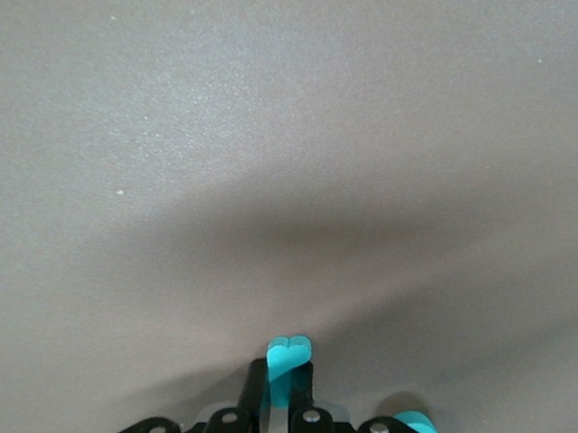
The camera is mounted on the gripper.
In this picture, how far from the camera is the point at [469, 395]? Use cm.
That's 15.9 centimeters.

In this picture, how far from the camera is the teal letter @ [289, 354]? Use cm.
That's 14.9 centimeters.

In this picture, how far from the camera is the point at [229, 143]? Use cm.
That's 14.6 centimeters.

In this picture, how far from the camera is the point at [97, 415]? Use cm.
That's 15.5 centimeters.

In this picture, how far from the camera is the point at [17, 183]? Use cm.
That's 14.5 centimeters.

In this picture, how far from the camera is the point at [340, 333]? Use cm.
That's 15.4 centimeters.

